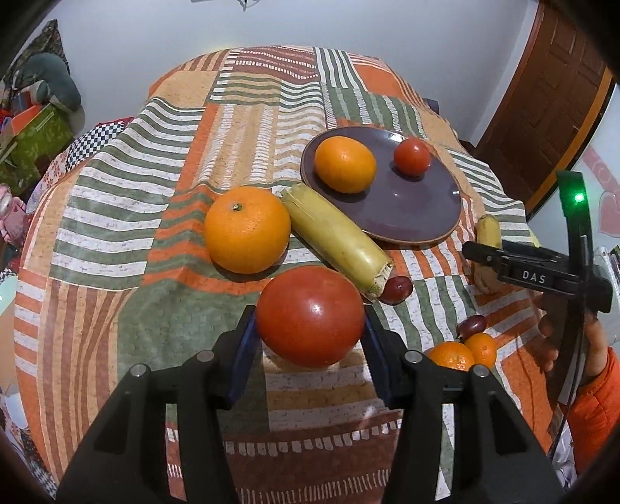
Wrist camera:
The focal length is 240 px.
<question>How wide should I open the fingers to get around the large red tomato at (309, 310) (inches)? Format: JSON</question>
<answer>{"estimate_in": 1.8}</answer>
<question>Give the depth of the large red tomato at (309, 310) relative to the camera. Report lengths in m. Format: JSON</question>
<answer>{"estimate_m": 0.090}</answer>
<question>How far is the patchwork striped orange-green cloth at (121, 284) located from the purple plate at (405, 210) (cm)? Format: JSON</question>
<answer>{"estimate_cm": 28.0}</answer>
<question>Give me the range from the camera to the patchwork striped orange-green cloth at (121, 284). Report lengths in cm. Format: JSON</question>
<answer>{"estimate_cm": 15.1}</answer>
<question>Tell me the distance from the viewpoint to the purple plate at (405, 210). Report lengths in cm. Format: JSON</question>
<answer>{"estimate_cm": 23.5}</answer>
